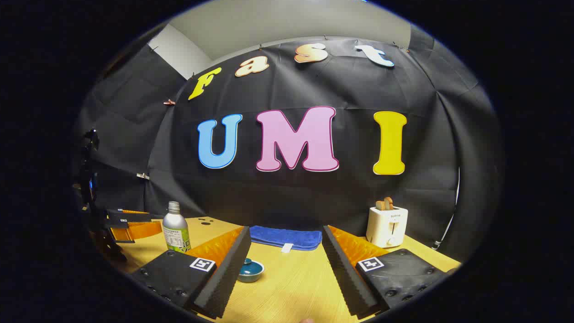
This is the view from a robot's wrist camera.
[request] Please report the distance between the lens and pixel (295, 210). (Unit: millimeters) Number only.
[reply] 635
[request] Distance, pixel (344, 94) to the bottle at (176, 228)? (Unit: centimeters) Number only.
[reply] 83.0
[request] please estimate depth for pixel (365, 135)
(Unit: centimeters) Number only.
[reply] 53.5
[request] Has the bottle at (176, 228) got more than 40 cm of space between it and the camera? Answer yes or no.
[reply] No.
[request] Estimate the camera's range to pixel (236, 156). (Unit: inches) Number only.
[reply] 29.3
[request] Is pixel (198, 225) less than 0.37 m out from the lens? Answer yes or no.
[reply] No.
